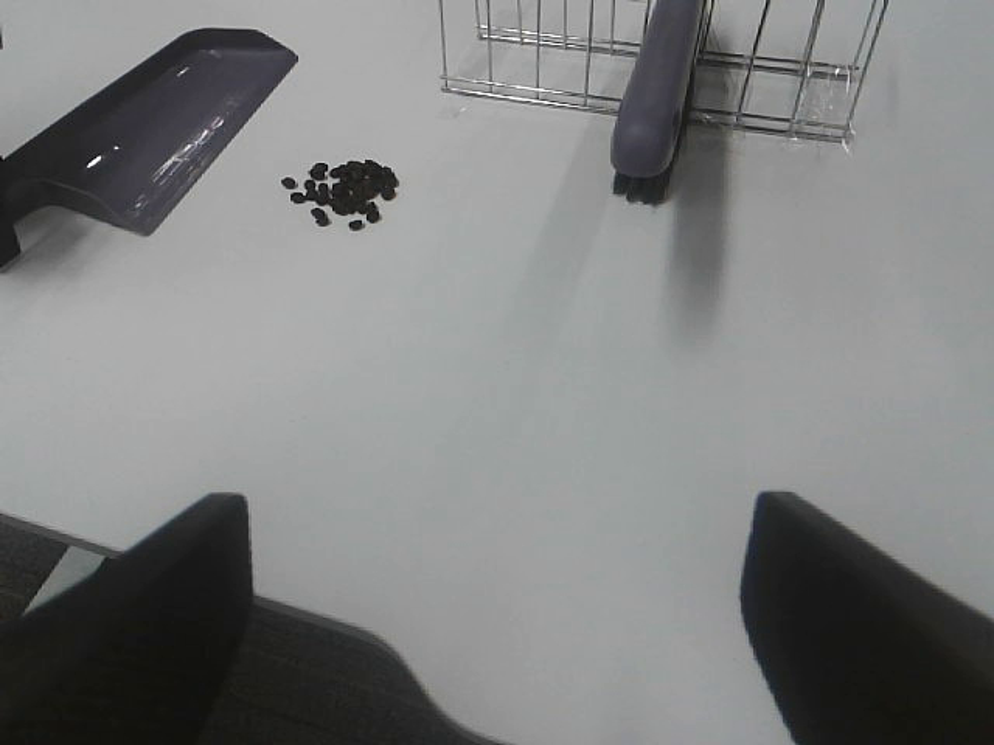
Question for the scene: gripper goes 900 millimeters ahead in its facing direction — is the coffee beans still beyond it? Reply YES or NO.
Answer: NO
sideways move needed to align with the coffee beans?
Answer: Approximately 95 millimeters to the left.
